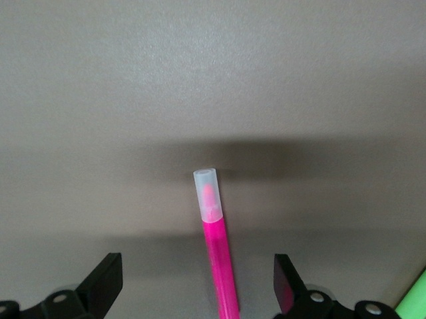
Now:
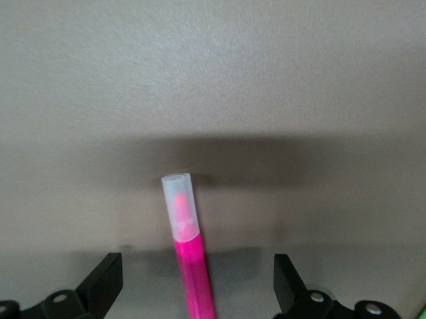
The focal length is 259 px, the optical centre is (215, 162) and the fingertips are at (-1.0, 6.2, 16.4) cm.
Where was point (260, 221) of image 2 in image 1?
[271, 208]
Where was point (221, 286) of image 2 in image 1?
[240, 261]
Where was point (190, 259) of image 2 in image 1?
[215, 236]
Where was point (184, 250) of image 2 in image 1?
[210, 229]
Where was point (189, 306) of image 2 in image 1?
[214, 275]
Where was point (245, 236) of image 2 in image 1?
[260, 219]
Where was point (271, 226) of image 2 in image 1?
[280, 212]
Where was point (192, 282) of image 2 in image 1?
[217, 255]
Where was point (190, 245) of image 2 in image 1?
[215, 225]
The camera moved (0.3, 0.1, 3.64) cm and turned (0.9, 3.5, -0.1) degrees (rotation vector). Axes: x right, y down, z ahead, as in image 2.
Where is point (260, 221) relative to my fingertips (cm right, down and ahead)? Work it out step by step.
In image 1: (271, 208)
Lens distortion: small
Corrected for the turn = (271, 208) rotated by (-0.9, -3.5, 0.1) degrees = (255, 212)
Parallax in y = 212 − 221 = -9 px, too small to triangulate
Depth ≈ 15.5 cm
Right of the camera = (x − centre x) × depth / focal length = (260 − 215) × 15.5 / 259 = 2.7 cm
Down from the camera = (y − centre y) × depth / focal length = (221 − 162) × 15.5 / 259 = 3.5 cm
Offset = (right, down, depth) − fingertips = (2.7, 3.5, 15.5) − (-1.0, 6.2, 16.4) = (3.7, -2.7, -0.9) cm
Between the fingers? no
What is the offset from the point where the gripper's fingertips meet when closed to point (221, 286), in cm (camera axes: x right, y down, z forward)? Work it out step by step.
In image 1: (240, 261)
Lens distortion: small
Corrected for the turn = (240, 261) rotated by (-0.9, -3.5, 0.1) degrees = (224, 265)
Parallax in y = 265 − 286 = -21 px
Pixels from centre = 265 − 162 = 103 px
Depth = (focal length × move down − pixels from centre × move ahead) / parallax = (259 × 0.1 − 103 × 3.64) / (-21) = (25.9 − 374.92) / (-21) = -349.02 / (-21) = 16.6 cm
Right of the camera ≈ 0.4 cm
Down from the camera ≈ 8.1 cm
Offset = (right, down, depth) − fingertips = (0.4, 8.1, 16.6) − (-1.0, 6.2, 16.4) = (1.4, 1.9, 0.2) cm
Between the fingers? no
